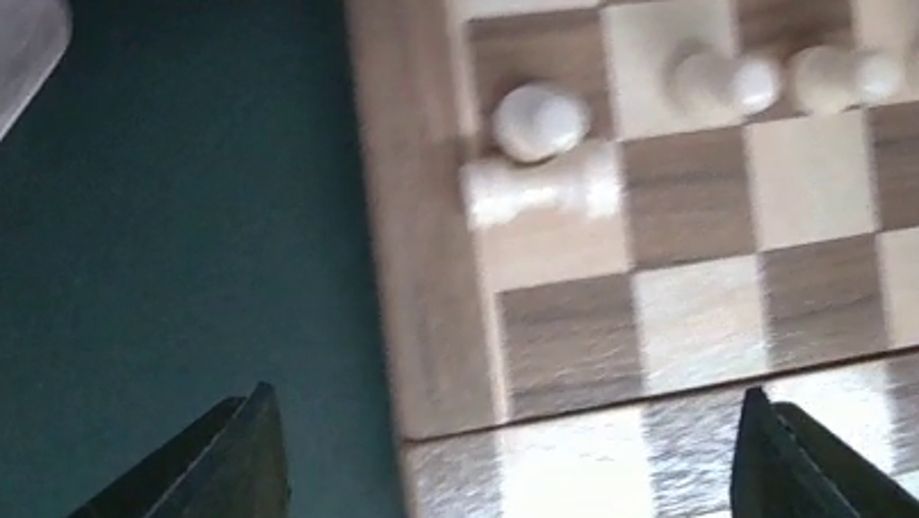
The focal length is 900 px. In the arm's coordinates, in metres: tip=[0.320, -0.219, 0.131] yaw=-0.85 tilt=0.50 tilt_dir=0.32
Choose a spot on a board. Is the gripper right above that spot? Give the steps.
Board: pixel (781, 240)
Where the gripper would land: (421, 297)
Offset right in the image ≈ 0.084 m
Offset up in the image ≈ 0.010 m
Image right, in the arm's axes = (cos(yaw), sin(yaw)) = (cos(-0.85), sin(-0.85)) = (0.660, -0.751)
Image up, in the arm's axes = (-sin(yaw), cos(yaw)) = (0.751, 0.660)
Move = offset right × image right + offset up × image up = 0.084 × (0.660, -0.751) + 0.010 × (0.751, 0.660) = (0.063, -0.056) m
Goal = tip + move = (0.320, -0.219) + (0.063, -0.056) = (0.383, -0.275) m
Length of the move = √(0.063² + (-0.056)²) = 0.084 m
Lined up (within 0.02 m)? 0.084 ≥ 0.02, so no
